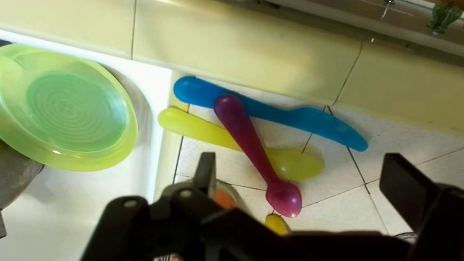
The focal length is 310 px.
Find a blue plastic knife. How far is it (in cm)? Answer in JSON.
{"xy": [271, 110], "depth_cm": 25.1}
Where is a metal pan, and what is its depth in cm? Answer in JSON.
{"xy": [1, 173], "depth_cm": 41.3}
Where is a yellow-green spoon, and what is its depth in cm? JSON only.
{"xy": [298, 164], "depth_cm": 28.7}
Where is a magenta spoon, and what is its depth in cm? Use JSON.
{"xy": [248, 141], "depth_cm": 25.3}
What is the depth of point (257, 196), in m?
0.314
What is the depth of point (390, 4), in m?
0.480
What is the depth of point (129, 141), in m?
0.400
